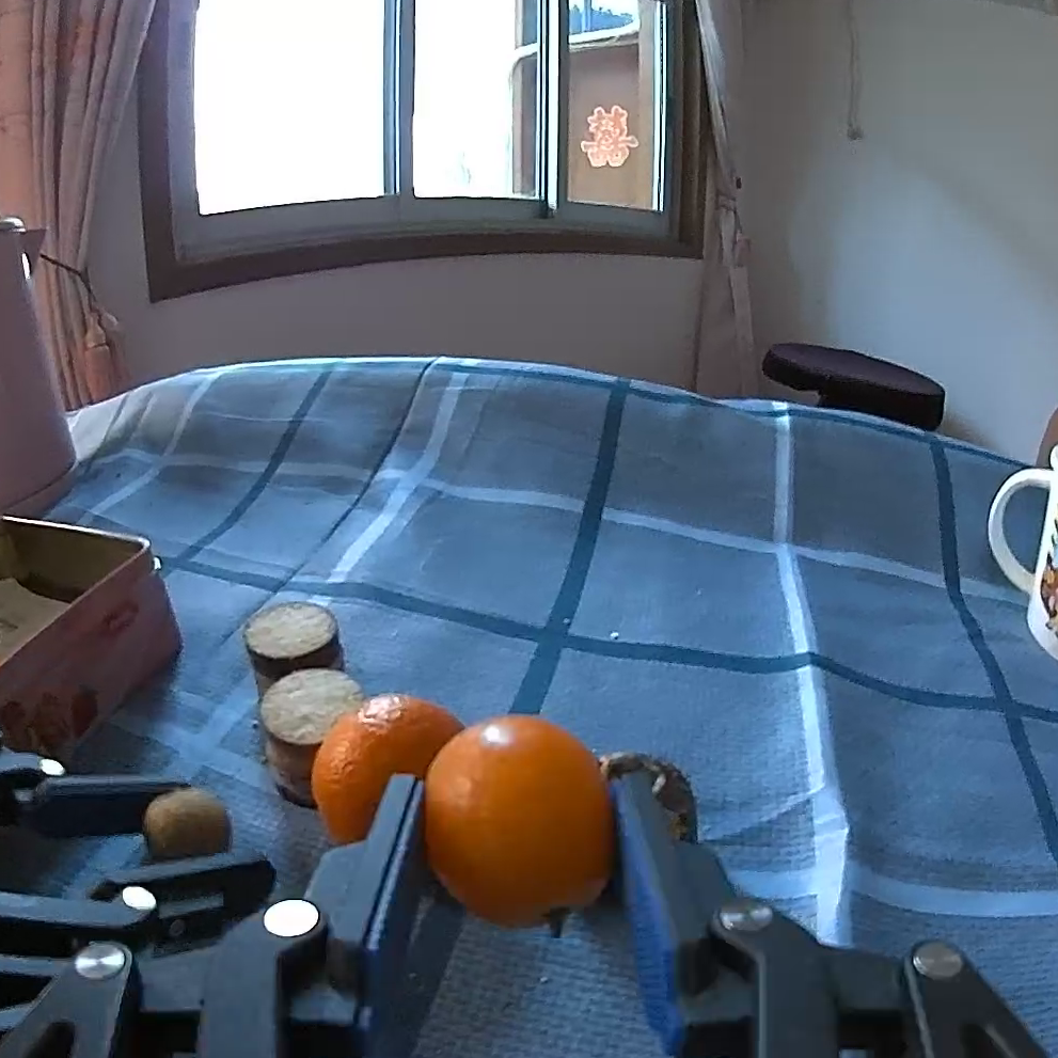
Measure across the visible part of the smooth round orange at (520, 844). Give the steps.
Actual size ~ 3.9 cm
Opposite edges: (505, 717), (530, 925)
Size in pixels = sqrt((530 - 505)**2 + (925 - 717)**2) = 209 px
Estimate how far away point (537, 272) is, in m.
1.600
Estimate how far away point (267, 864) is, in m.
0.161
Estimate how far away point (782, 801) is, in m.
0.188
